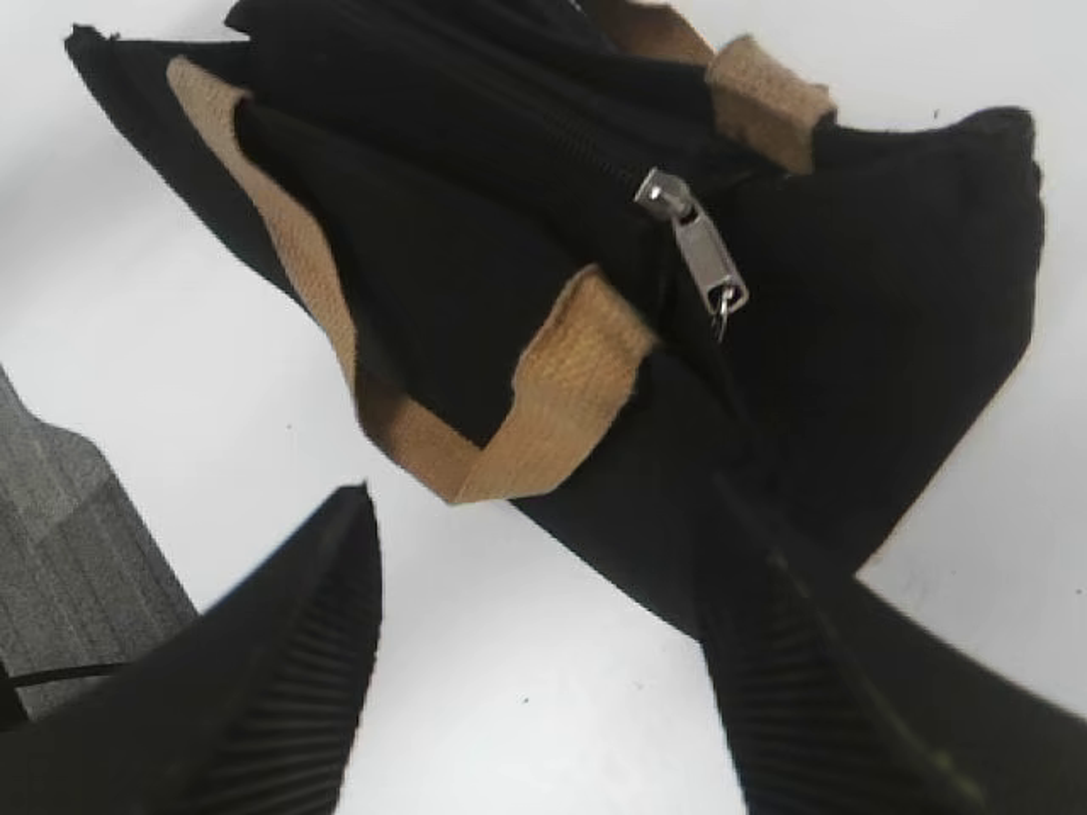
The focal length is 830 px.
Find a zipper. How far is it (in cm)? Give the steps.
Location: (663, 194)
Endpoints: (649, 170), (735, 313)
Span in pixels = sqrt((735 - 649)**2 + (313 - 170)**2) = 167 px
Real span ~ 3.5 cm
Distance from the camera = focal length * real span / span in pixels = 830 * 3.5 / 167 = 17.4 cm
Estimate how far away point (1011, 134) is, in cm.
14.7
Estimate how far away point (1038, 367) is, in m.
0.305
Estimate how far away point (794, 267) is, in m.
0.177
